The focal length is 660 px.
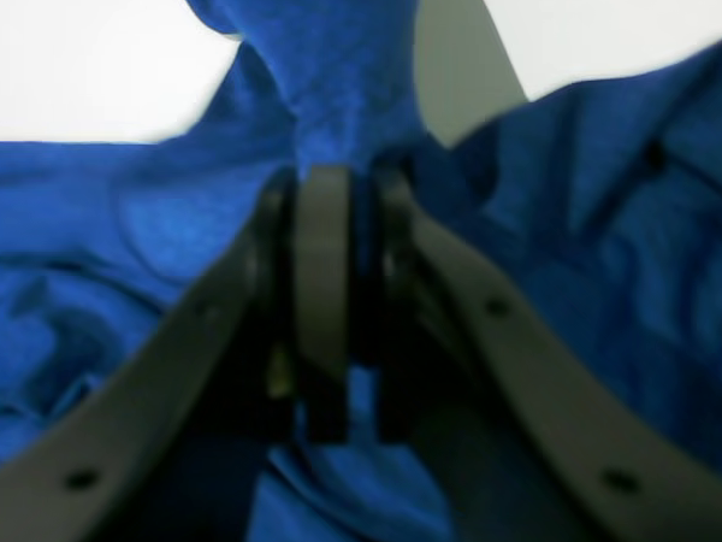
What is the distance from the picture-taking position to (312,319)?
9.5cm

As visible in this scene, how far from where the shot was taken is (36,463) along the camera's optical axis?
6.2 cm

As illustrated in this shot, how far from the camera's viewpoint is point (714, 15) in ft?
0.516

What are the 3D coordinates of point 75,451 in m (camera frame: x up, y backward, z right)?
(-0.017, -0.063, -0.026)

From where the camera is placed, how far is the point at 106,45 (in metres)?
0.292

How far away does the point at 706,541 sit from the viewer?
5.1cm

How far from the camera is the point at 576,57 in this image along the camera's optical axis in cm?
17.7

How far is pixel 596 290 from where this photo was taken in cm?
16.6

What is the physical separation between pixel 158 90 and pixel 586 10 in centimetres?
17.7

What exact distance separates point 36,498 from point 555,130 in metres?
0.149

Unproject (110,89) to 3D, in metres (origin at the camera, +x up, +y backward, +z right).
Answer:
(0.080, -0.293, -0.110)

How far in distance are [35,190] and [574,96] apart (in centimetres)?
24.3

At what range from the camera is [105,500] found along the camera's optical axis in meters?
0.057

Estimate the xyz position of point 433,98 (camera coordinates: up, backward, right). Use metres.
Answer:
(0.054, -0.203, 0.023)

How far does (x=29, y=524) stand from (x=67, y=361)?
26.1cm

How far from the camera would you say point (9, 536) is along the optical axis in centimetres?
5.3
